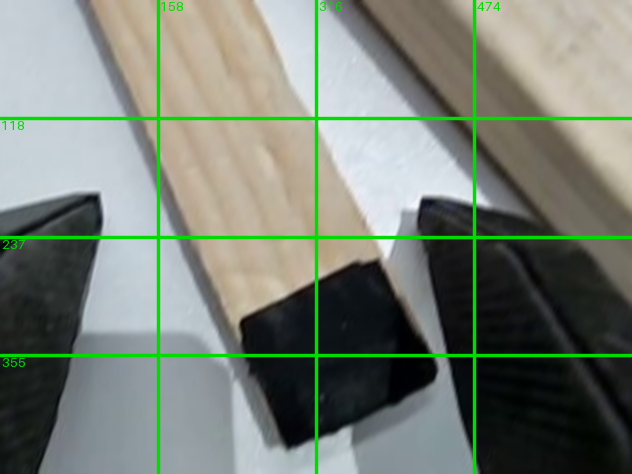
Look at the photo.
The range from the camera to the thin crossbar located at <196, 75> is 9.6 centimetres.
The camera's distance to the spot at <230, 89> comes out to 9.6 centimetres.
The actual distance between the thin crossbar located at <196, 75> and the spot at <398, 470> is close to 7.4 centimetres.
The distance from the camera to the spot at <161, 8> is 9.8 centimetres.
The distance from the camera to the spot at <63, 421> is 9.3 centimetres.
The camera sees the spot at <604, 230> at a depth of 9.8 centimetres.
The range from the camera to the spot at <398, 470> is 9.7 centimetres.
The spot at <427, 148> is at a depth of 11.1 centimetres.
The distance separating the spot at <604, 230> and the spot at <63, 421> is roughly 9.3 centimetres.
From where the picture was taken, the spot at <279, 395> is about 8.8 centimetres away.
